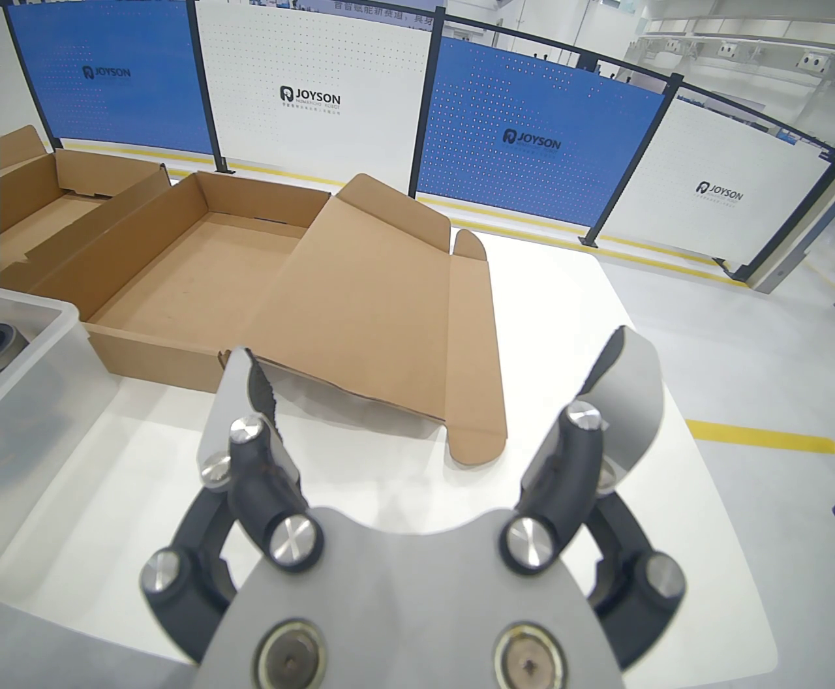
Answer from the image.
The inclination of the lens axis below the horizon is 48°.
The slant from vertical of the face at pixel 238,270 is 88°.
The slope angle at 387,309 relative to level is 18°.
